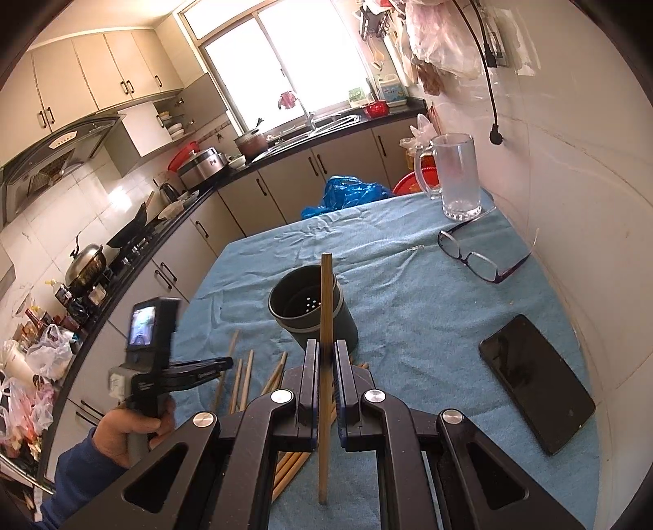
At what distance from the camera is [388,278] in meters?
0.376

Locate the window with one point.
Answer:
(281,69)

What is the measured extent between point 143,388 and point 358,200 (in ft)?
2.326

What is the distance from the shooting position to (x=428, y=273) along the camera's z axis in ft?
1.148

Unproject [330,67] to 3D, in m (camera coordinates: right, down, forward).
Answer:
(0.065, -1.603, 1.366)

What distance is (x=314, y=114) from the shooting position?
1623mm

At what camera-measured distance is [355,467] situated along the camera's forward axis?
0.652 feet

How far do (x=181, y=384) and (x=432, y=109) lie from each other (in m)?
1.362

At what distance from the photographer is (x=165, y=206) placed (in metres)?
1.622

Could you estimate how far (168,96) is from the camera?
52.16 inches

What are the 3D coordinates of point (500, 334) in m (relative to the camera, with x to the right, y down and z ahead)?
(0.204, 0.060, 0.230)

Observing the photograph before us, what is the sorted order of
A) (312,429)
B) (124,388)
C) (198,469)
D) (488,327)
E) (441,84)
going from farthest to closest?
1. (441,84)
2. (488,327)
3. (124,388)
4. (312,429)
5. (198,469)

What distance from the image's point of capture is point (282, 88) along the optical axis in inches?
60.03

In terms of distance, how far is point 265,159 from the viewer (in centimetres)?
138.0

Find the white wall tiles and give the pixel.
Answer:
[102,195]

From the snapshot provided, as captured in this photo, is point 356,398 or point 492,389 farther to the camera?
point 492,389

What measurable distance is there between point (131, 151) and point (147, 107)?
1.361 feet

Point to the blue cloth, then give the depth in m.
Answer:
(407, 293), 0.341 m

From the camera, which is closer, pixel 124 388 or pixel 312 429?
pixel 312 429

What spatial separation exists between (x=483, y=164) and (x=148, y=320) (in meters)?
0.922
